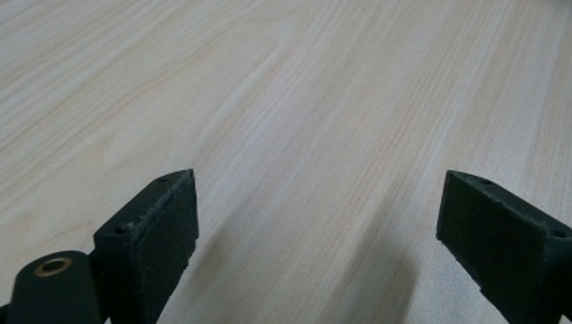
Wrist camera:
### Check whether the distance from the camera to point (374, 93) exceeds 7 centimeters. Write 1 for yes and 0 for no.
1

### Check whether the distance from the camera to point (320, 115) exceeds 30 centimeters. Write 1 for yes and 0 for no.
0

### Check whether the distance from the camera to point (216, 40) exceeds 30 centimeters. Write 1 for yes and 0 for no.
0

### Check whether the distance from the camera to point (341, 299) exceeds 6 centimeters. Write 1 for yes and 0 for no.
1

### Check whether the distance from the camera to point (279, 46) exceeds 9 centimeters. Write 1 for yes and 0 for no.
1

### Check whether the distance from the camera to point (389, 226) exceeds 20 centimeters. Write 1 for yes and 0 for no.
0

